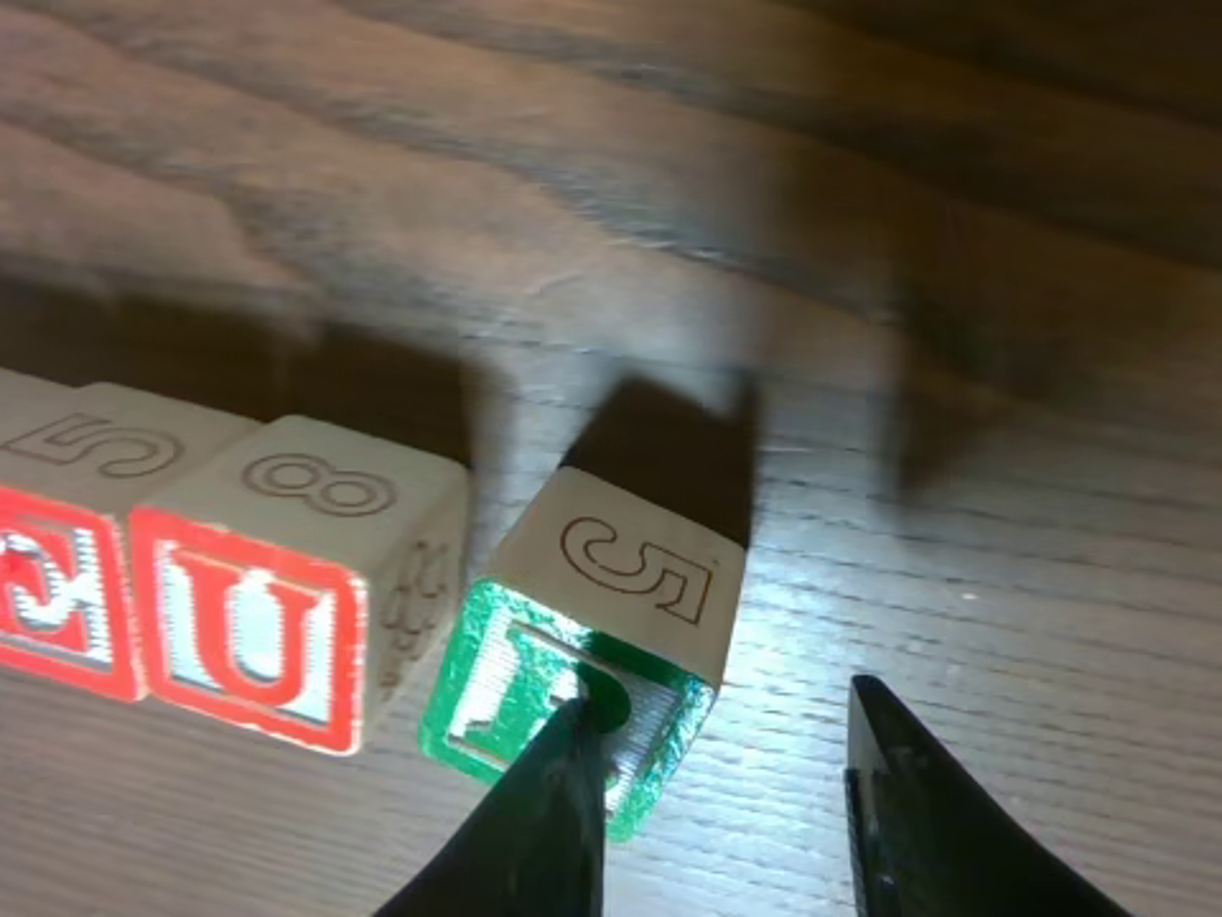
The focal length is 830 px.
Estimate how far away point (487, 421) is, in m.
0.116
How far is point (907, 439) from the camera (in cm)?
10.7
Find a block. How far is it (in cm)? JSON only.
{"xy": [299, 546], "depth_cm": 9.4}
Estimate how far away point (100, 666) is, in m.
0.106
